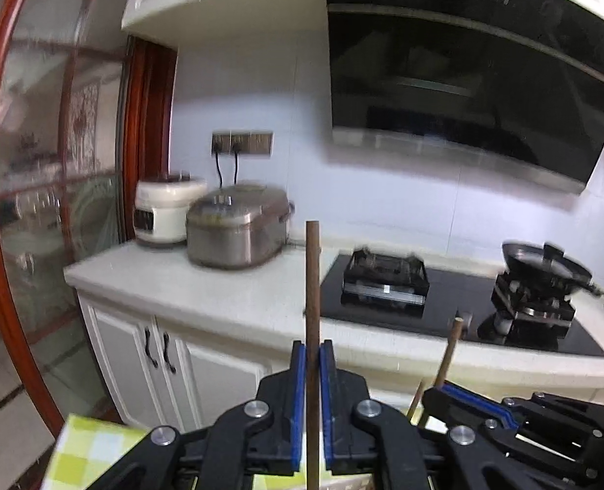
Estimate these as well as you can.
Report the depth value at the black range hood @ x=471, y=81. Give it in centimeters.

approximately 64.2 cm

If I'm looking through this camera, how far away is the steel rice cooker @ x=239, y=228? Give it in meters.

approximately 0.772 m

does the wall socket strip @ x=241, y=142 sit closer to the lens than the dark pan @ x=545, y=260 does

no

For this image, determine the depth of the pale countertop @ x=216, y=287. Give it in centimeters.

approximately 71.1 cm

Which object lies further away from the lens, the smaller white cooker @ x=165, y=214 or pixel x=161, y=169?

pixel x=161, y=169

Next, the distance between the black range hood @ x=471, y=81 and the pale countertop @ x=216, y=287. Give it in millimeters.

approximately 870 mm

